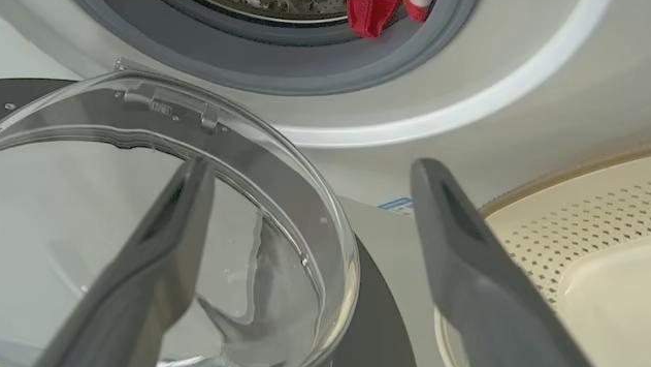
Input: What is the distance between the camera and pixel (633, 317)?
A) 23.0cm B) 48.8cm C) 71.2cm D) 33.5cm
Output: B
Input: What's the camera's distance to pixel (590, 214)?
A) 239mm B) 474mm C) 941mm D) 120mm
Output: B
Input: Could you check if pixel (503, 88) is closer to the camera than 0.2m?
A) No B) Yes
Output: A
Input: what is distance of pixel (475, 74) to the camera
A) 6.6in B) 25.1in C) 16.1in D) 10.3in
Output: C
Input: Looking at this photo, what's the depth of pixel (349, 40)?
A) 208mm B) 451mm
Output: B
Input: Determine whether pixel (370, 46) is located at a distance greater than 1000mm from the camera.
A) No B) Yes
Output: A
